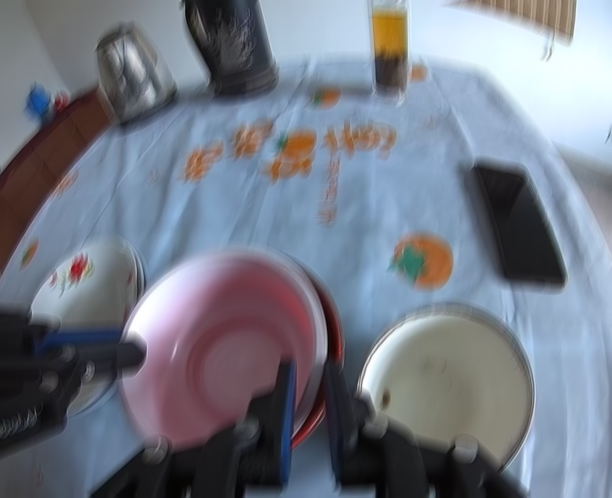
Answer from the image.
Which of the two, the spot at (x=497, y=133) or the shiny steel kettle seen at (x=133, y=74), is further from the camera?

It's the shiny steel kettle seen at (x=133, y=74).

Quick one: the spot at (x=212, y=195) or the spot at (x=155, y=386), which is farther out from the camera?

Farther: the spot at (x=212, y=195)

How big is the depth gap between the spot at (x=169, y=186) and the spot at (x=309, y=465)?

The gap is 204 mm.

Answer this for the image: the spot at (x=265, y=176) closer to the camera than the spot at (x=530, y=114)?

Yes

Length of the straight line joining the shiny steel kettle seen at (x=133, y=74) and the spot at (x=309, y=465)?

Roughly 721 mm.

